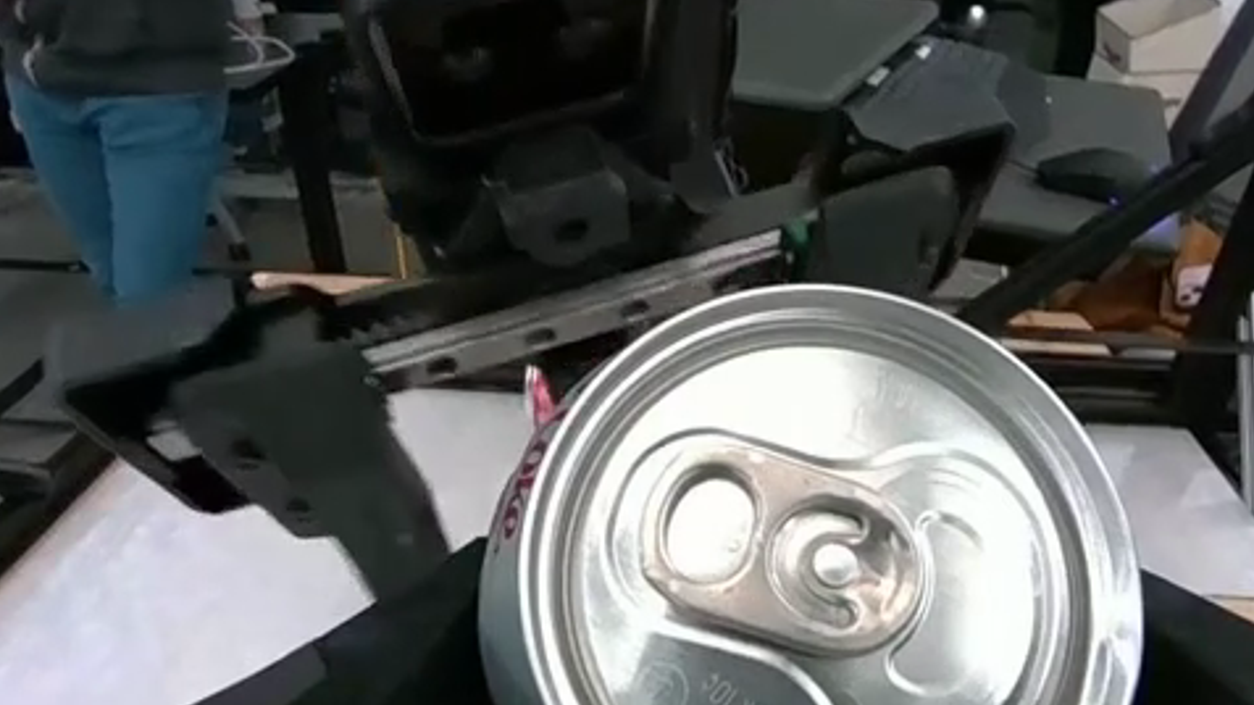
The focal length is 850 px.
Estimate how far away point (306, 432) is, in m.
0.144
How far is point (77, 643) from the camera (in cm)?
41.3
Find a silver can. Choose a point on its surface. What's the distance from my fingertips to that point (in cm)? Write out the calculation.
Where the fingertips would meet: at (751, 572), depth ≈ 11.0 cm
Silver can: at (813, 622), depth ≈ 8.0 cm
Ahead = object depth - fingertip depth = 8.0 - 11.0 = -3.0 cm
Right of the fingertips ≈ 0.3 cm
Down from the fingertips ≈ 0.0 cm
Total distance = √(ahead² + right² + down²) = √((-3.0)² + 0.3² + 0.0²) = 3.0 cm
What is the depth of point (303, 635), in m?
0.424
